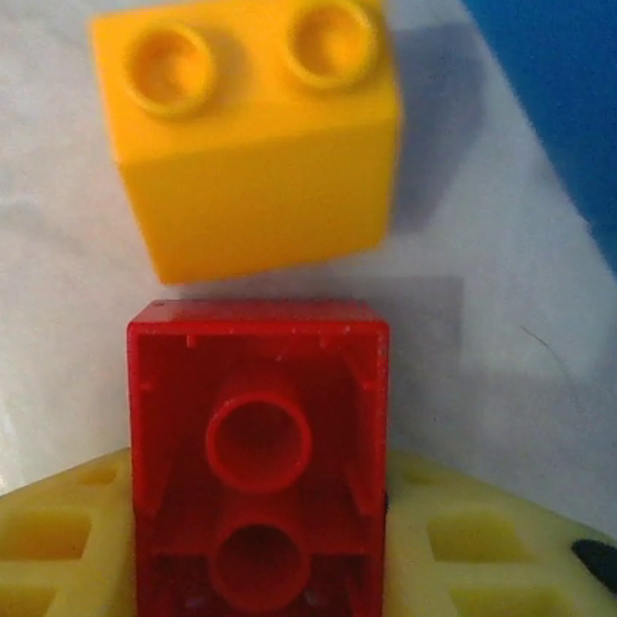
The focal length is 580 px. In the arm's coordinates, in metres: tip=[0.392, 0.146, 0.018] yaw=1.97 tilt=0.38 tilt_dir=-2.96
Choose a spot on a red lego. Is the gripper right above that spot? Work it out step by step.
Red lego: at (259, 456)
Where the gripper would land: (257, 483)
Error right in the image ≈ -0.001 m
Error up in the image ≈ 0.012 m
Image right, in the arm's axes = (cos(yaw), sin(yaw)) = (cos(1.97), sin(1.97)) = (-0.389, 0.921)
Image up, in the arm's axes = (-sin(yaw), cos(yaw)) = (-0.921, -0.389)
Move = error right × image right + error up × image up = -0.001 × (-0.389, 0.921) + 0.012 × (-0.921, -0.389) = (-0.011, -0.006) m
Target = tip + move = (0.392, 0.146) + (-0.011, -0.006) = (0.381, 0.140) m
Length of the move = √((-0.011)² + (-0.006)²) = 0.013 m
Lined up (within 0.02 m)? 0.013 < 0.02, so yes
